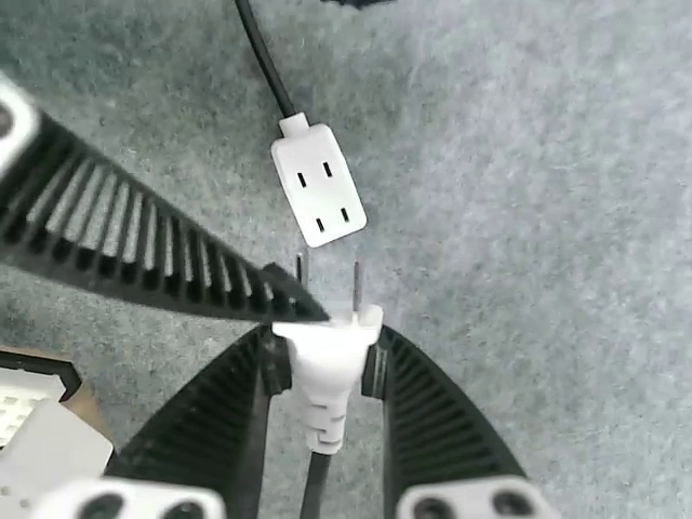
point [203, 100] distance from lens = 21 cm
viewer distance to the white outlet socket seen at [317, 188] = 21 cm
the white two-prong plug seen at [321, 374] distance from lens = 11 cm
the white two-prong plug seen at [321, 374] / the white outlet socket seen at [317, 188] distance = 12 cm
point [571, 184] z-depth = 25 cm
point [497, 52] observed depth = 22 cm
